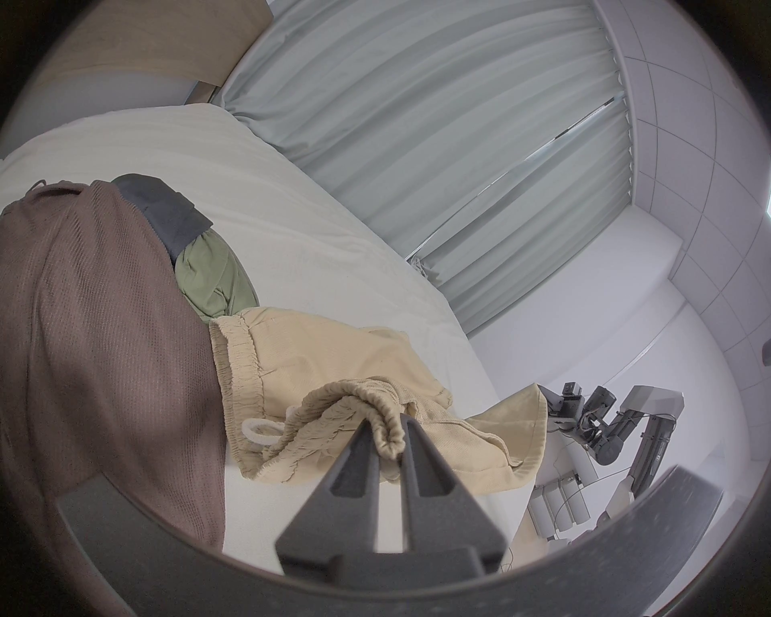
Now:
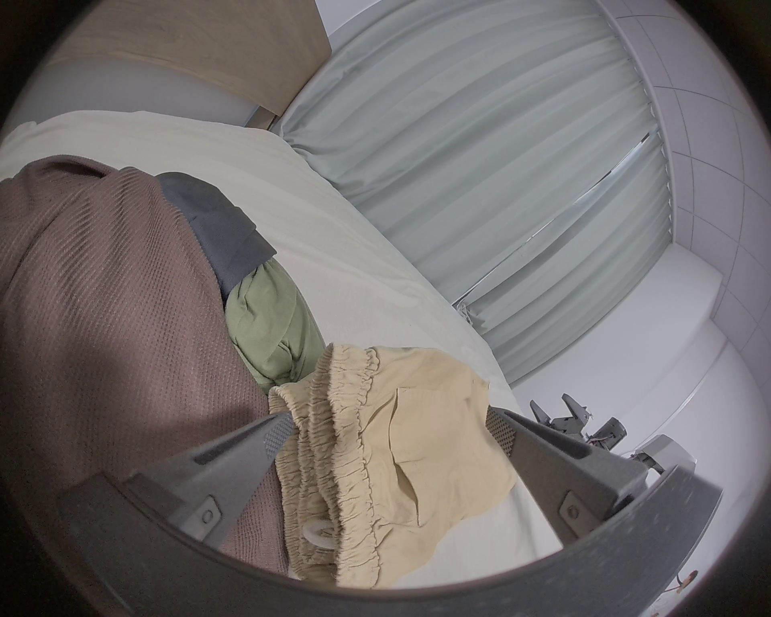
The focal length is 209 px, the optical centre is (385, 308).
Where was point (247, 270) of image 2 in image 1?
[188, 240]
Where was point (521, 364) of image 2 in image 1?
[476, 313]
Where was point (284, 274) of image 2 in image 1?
[219, 240]
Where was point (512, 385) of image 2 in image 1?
[470, 334]
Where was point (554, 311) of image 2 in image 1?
[508, 263]
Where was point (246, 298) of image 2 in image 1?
[188, 260]
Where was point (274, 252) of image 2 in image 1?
[211, 224]
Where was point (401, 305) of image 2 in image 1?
[341, 259]
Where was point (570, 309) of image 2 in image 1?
[523, 261]
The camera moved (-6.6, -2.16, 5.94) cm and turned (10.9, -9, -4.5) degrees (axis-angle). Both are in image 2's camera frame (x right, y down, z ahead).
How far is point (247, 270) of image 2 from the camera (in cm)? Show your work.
Same point in image 1: (188, 240)
Lens distortion: too large to triangulate
Estimated depth: about 15.0 cm
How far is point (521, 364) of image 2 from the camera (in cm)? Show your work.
Same point in image 1: (476, 313)
Lens distortion: too large to triangulate
Estimated depth: about 172.4 cm
